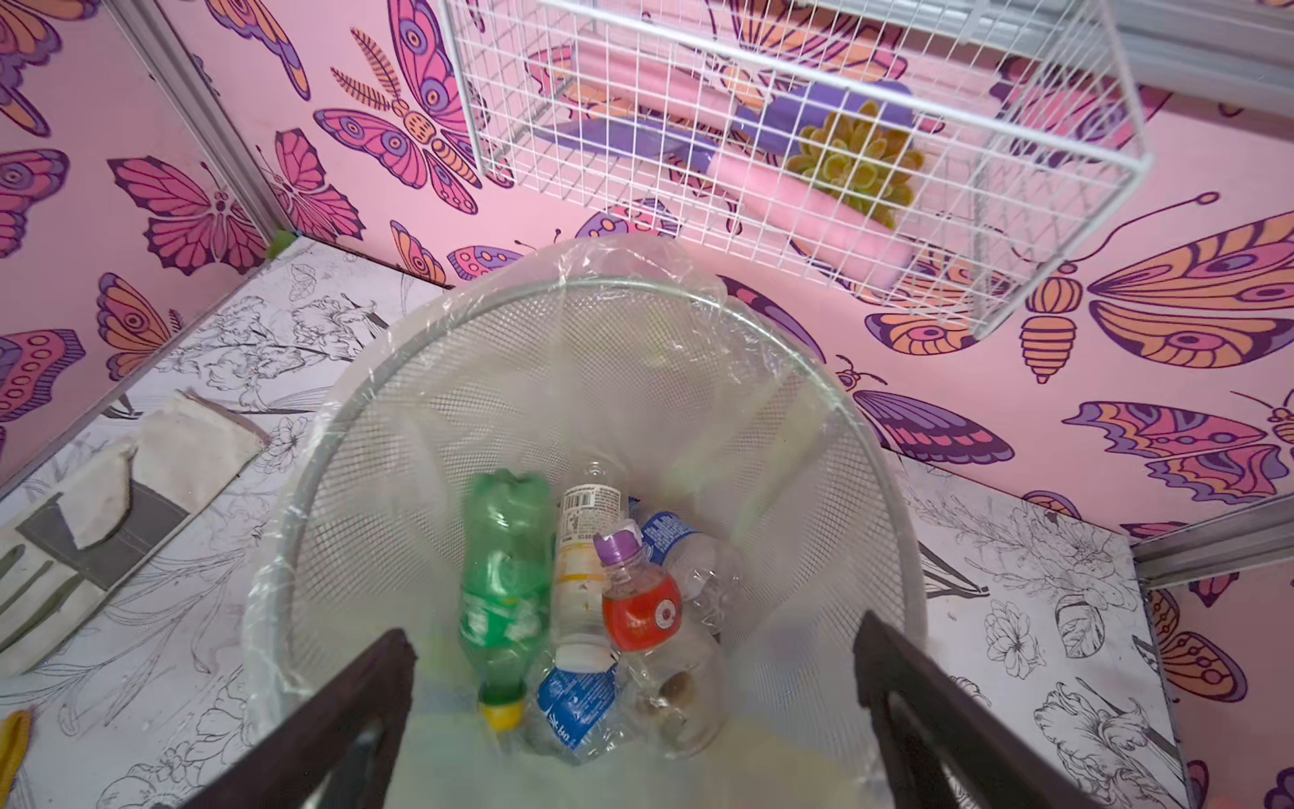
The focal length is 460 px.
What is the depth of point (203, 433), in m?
0.487
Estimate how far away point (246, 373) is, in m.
0.535
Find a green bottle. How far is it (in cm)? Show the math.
Location: (509, 510)
Edge pixels: (460, 599), (548, 602)
Span in pixels = √((548 - 460)² + (602 - 599)²) = 88 px
Physical span ≈ 5.9 cm
Distance from the camera = focal length × physical span / span in pixels = 460 × 5.9 / 88 = 30.8 cm
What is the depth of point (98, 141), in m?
0.486
